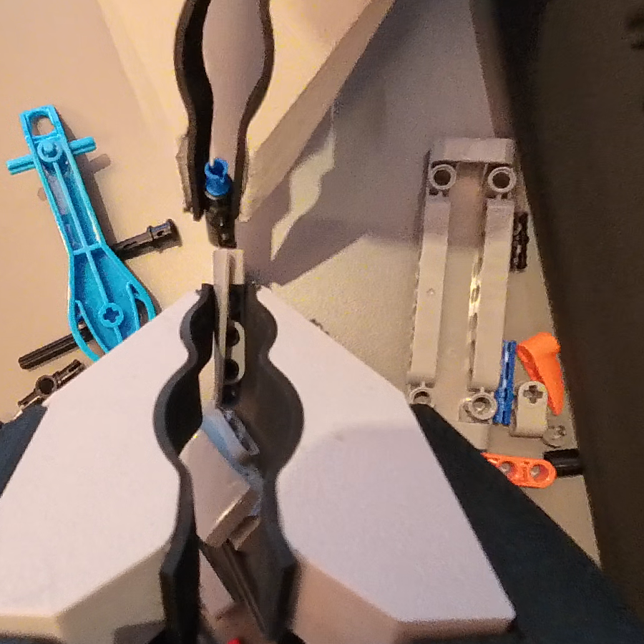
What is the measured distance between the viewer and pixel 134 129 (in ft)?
0.613

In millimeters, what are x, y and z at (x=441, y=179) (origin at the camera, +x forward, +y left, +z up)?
(181, -33, 42)

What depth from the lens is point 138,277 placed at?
181 millimetres

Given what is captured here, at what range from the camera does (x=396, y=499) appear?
7.9 cm

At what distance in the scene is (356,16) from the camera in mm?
108

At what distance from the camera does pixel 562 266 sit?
17.2 centimetres

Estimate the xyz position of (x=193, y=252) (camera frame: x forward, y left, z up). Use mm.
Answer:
(182, 43, 22)

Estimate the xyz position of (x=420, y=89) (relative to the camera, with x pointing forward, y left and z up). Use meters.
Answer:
(0.188, -0.028, 0.070)

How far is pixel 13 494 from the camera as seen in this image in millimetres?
71

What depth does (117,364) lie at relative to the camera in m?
0.099

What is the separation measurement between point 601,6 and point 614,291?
7.5cm

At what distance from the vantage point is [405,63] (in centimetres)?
18.9

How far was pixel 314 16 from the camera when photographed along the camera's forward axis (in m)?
0.107
